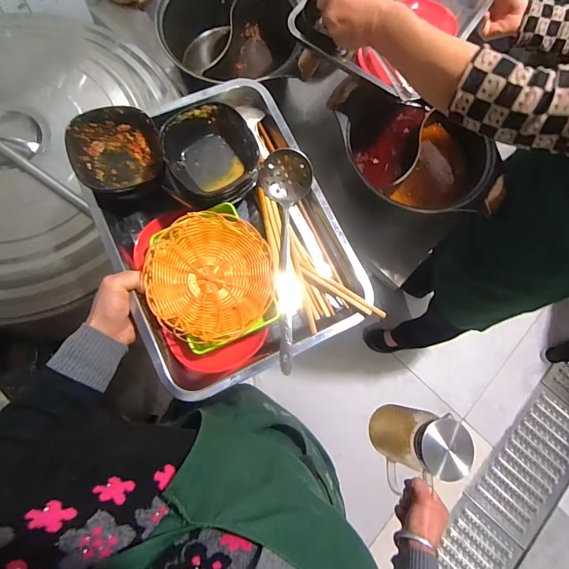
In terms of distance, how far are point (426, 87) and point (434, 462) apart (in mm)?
541

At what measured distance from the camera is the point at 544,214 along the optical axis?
620 mm

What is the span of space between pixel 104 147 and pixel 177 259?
193 millimetres

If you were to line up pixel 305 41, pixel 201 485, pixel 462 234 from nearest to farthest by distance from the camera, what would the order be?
pixel 201 485 → pixel 305 41 → pixel 462 234

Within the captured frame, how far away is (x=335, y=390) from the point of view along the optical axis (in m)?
1.483

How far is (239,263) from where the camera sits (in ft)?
1.461

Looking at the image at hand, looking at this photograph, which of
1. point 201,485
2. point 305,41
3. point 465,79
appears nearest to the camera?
point 201,485

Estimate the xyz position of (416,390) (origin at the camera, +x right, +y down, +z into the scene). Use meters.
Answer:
(0.531, 0.429, 1.431)

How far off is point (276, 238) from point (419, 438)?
1.255ft

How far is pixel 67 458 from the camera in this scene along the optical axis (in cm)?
40.1

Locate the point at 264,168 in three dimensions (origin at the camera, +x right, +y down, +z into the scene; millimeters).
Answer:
(-27, -160, 486)

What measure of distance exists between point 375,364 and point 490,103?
117.2cm

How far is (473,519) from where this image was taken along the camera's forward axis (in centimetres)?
131.6

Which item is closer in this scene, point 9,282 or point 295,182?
point 295,182

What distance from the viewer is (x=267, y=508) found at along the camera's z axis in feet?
0.911

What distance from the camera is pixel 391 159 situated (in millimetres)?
740

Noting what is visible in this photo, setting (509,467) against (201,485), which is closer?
(201,485)

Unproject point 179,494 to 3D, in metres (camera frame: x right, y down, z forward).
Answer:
(-0.075, 0.149, 0.251)

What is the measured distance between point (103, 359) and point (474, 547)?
5.002 ft

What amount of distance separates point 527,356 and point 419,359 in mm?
450

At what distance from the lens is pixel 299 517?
0.286 metres

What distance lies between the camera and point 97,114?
0.452 m

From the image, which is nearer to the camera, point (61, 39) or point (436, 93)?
point (436, 93)
